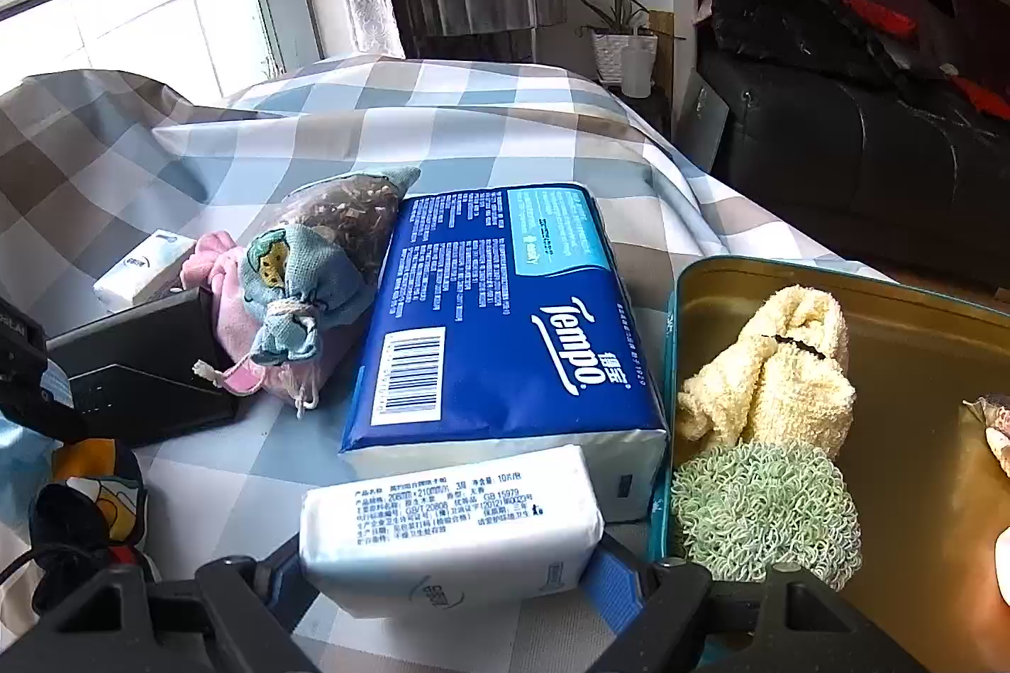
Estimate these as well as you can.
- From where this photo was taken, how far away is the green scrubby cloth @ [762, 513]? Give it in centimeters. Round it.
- 13 cm
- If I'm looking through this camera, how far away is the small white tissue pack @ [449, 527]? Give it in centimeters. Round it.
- 11 cm
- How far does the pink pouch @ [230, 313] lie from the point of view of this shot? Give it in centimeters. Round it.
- 23 cm
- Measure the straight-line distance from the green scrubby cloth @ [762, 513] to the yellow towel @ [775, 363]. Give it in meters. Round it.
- 0.07 m
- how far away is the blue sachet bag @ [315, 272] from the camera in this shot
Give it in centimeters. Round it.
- 19 cm
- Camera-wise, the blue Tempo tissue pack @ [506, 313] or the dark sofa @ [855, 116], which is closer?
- The blue Tempo tissue pack
